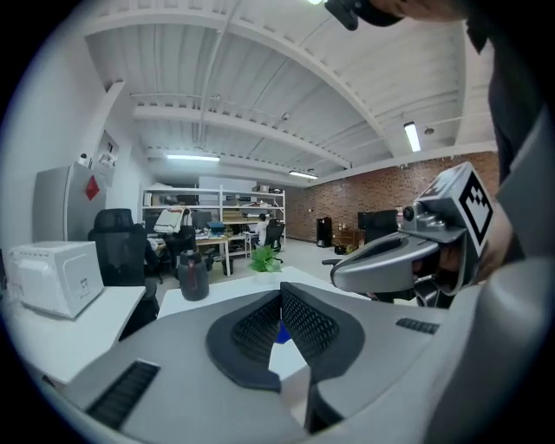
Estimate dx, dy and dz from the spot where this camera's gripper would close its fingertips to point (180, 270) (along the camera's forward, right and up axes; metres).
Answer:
(0.349, -0.427, -0.163)

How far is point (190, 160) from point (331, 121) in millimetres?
3584

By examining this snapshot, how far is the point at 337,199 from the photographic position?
175.60 inches

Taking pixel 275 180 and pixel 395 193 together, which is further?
pixel 275 180

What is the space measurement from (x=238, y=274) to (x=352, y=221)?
12.214 ft

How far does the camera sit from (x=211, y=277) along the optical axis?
2.15m

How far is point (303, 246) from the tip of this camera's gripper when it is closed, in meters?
4.83

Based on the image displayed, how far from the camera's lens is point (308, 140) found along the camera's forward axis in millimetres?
2758

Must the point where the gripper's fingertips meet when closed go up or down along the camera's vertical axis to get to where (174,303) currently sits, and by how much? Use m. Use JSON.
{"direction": "down", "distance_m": 0.315}

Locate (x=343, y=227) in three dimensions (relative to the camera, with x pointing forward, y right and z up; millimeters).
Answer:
(4246, 2222, -287)

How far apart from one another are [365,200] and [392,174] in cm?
111.4

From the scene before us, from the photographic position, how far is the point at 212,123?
174.5 cm

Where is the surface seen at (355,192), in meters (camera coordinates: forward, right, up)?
(3.911, 2.487, 0.898)

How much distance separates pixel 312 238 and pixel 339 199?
1957mm

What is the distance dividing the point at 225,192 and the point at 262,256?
314.1 centimetres

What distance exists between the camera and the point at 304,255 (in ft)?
12.22

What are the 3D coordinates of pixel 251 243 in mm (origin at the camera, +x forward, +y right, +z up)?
(3108, -689, -583)

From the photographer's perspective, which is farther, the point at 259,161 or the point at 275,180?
the point at 275,180

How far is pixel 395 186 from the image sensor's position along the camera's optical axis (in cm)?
288.4

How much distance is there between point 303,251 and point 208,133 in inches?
159.76

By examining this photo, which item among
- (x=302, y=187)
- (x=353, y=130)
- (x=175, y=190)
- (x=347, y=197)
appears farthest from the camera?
(x=302, y=187)

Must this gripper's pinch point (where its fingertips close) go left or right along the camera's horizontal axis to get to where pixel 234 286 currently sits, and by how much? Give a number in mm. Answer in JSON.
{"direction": "left", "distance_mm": 248}

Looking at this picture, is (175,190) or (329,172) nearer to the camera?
(175,190)

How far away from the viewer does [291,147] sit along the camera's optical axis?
10.098 ft

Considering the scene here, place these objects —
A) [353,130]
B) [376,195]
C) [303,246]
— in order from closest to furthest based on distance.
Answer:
[353,130] → [376,195] → [303,246]

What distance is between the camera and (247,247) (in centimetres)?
342.5

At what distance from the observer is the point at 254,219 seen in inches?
140.71
